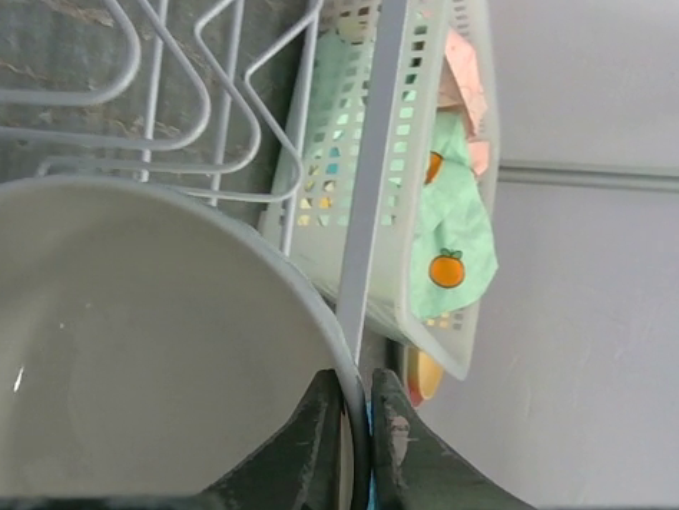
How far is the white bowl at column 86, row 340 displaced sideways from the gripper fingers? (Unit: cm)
Left by 7.2 centimetres
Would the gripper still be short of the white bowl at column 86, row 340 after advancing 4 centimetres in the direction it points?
No
